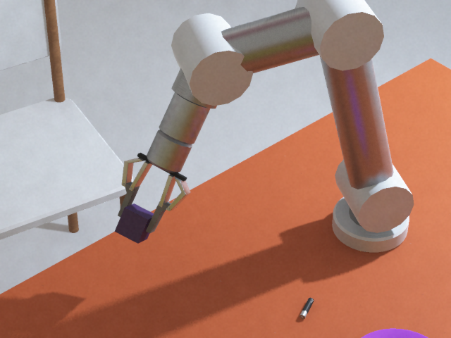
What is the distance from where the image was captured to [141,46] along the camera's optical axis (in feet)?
13.30

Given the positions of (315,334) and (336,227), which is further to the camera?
(336,227)

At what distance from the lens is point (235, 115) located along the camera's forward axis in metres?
3.75

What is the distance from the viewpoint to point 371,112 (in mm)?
1917

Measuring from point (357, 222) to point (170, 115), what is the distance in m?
0.42

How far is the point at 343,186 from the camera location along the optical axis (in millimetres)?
2084

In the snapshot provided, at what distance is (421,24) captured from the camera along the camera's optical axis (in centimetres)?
416.7

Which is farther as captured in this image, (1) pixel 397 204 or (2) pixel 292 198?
(2) pixel 292 198

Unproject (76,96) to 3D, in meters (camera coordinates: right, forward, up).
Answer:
(-0.488, 3.822, 0.237)

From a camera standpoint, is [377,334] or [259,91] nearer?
[377,334]

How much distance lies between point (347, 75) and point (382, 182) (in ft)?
0.83

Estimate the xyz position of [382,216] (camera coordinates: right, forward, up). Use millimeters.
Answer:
(276, 2052, -84)

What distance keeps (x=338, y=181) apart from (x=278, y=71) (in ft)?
6.13

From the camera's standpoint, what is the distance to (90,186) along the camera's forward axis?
276.2cm

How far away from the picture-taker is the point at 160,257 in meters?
2.08

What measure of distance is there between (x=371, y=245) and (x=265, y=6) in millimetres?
2298

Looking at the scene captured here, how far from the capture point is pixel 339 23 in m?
1.76

